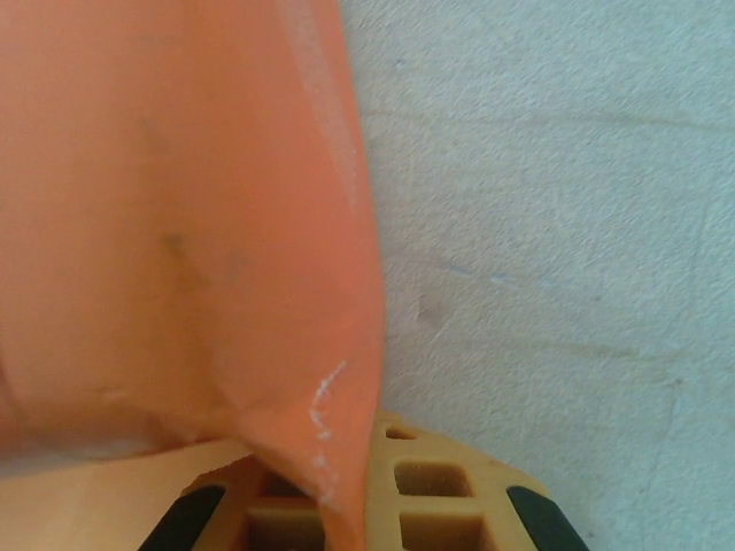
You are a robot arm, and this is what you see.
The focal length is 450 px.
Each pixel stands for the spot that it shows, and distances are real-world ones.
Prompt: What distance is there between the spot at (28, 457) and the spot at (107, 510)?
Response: 0.9 inches

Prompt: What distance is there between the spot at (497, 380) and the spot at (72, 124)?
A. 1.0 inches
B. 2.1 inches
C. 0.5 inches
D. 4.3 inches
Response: D.

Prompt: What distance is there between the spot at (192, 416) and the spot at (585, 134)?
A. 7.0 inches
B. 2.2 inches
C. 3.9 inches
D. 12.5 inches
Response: C.

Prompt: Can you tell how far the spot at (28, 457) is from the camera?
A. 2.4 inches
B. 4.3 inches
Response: B.

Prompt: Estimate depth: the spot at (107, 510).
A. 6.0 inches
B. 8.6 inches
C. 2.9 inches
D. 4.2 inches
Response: D.

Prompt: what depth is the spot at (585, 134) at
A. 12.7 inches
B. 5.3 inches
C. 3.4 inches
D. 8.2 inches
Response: C.

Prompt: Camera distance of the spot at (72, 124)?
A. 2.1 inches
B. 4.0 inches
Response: B.

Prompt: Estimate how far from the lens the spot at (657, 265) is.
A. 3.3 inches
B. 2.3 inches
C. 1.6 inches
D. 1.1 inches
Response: A.

